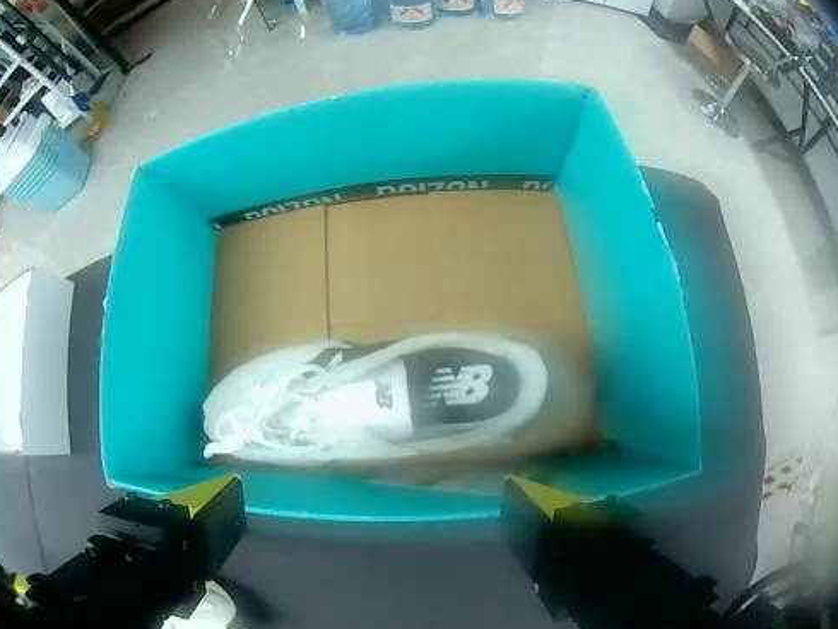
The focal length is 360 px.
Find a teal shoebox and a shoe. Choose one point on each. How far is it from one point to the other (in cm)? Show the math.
Teal shoebox: pixel (447, 132), depth ≈ 26.1 cm
Shoe: pixel (322, 402), depth ≈ 24.5 cm
Difference in the image plane ≈ 24.0 cm
Depth difference = 26.1 − 24.5 = 1.6 cm
Distance = √(difference in the image plane² + depth difference²) = √(24.0² + 1.6²) = 24.1 cm
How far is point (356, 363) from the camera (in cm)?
24.7
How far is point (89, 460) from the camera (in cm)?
39.4
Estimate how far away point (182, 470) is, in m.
0.288
